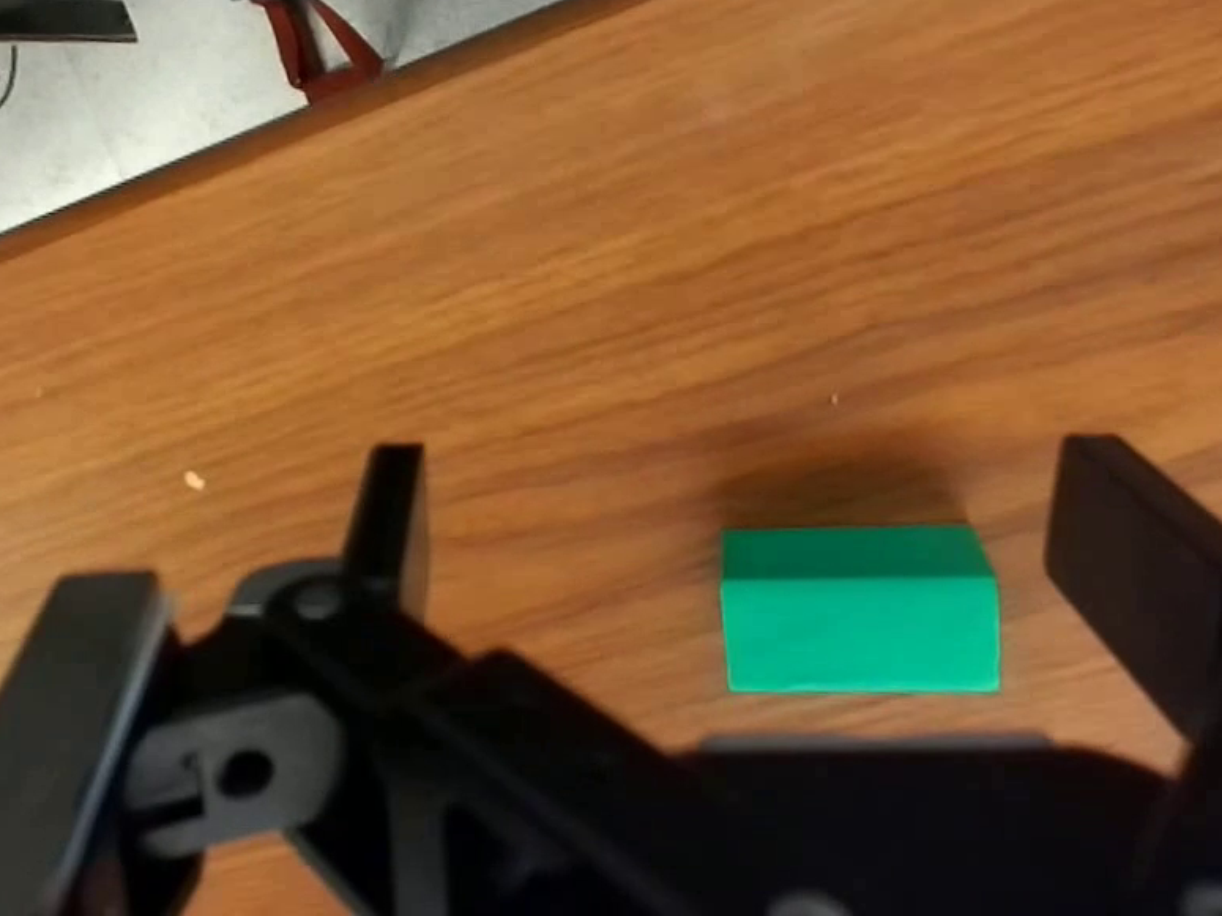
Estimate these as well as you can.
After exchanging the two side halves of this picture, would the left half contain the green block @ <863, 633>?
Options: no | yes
yes

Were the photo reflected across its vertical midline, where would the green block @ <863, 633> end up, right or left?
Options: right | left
left

